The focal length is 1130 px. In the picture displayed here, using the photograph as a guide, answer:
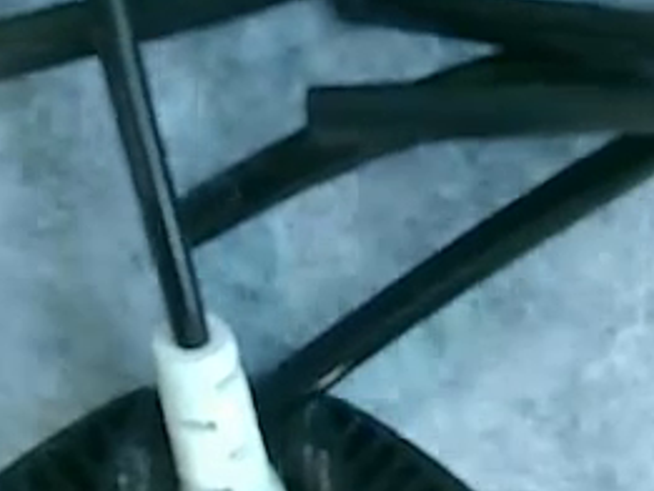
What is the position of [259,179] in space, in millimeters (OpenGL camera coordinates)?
(-7, 7, -120)

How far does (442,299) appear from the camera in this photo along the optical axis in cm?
12.5

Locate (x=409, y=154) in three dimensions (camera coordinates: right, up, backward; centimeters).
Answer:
(0.9, 1.0, -12.2)

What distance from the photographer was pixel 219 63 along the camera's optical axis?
11.7cm

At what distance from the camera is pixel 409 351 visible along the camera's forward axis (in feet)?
0.436

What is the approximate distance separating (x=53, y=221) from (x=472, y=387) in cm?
5.2

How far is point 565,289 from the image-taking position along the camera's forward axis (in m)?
0.130

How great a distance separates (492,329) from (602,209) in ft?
0.061

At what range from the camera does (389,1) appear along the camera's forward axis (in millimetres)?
110

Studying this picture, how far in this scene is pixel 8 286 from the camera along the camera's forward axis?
0.417ft

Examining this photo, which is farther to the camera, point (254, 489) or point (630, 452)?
point (630, 452)

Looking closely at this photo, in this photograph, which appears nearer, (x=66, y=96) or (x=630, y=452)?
(x=66, y=96)

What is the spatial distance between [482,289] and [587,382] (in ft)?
0.058

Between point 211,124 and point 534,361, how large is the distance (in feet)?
0.155

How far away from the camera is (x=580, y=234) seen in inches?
5.02

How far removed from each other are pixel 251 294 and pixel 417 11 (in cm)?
3.9

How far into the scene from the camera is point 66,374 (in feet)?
0.436

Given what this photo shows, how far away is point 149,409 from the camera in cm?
11.8

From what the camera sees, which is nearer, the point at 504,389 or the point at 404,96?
the point at 404,96

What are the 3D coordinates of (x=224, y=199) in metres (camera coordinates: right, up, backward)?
(-0.011, 0.005, -0.121)
